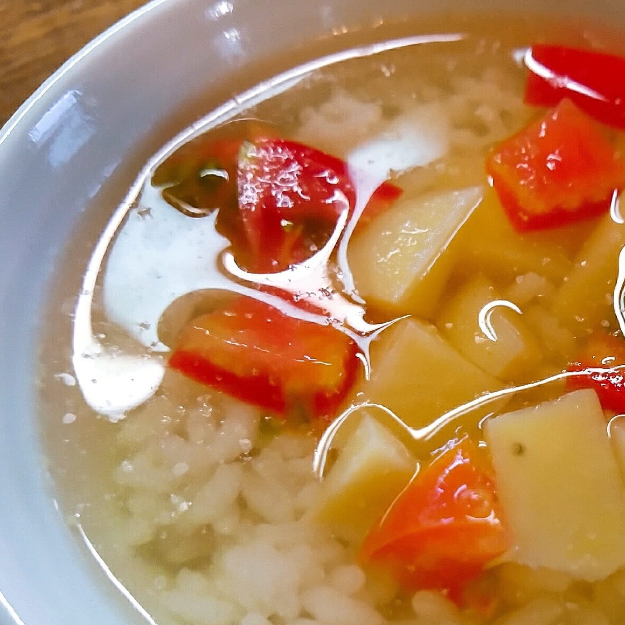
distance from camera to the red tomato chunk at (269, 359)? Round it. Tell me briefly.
Estimated at 6 inches.
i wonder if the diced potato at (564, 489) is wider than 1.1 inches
no
